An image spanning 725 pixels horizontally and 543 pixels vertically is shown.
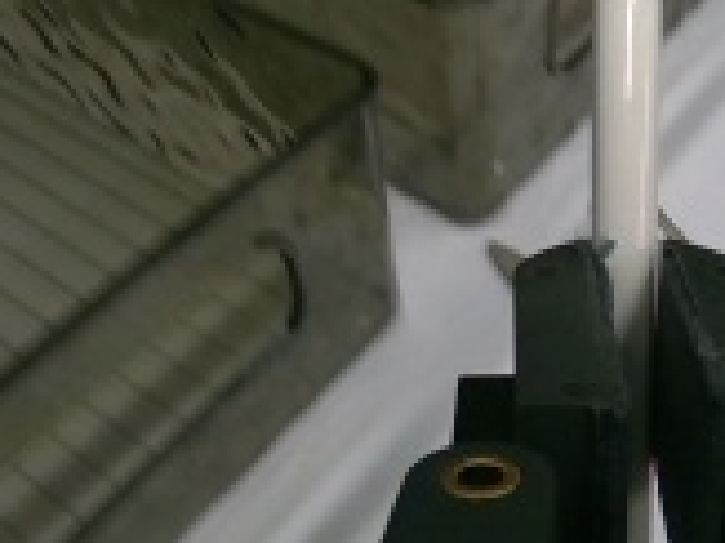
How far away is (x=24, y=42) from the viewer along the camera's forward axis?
1.043ft

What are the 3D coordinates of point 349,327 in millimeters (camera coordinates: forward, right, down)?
(239, -2, 13)

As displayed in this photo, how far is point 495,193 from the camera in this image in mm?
268

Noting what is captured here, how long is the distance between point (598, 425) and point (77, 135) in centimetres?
26.5

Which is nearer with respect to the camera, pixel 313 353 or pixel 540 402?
pixel 540 402

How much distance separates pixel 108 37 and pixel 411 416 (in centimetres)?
13.1

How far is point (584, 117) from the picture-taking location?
0.958 feet

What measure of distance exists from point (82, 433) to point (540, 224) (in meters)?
0.138

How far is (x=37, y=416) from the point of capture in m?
0.174

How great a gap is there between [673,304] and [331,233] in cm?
13.0

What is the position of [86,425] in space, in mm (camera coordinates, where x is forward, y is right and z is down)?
(184, -48, 27)

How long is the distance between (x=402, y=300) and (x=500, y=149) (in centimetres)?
4.8

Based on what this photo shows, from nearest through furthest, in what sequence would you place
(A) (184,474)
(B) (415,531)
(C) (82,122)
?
(B) (415,531)
(A) (184,474)
(C) (82,122)

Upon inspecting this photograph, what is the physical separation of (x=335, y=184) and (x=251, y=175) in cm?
2.3

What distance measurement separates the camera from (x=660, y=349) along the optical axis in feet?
0.323

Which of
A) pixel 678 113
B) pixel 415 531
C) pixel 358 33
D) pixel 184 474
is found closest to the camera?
pixel 415 531

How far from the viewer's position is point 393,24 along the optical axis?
9.11 inches

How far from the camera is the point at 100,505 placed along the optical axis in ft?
0.652

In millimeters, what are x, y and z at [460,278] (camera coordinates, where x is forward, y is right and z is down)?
(262, 27, 2)

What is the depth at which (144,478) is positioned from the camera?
0.205 meters

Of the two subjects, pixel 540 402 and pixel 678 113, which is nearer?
pixel 540 402

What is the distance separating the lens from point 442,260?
0.267 m

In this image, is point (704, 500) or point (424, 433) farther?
point (424, 433)
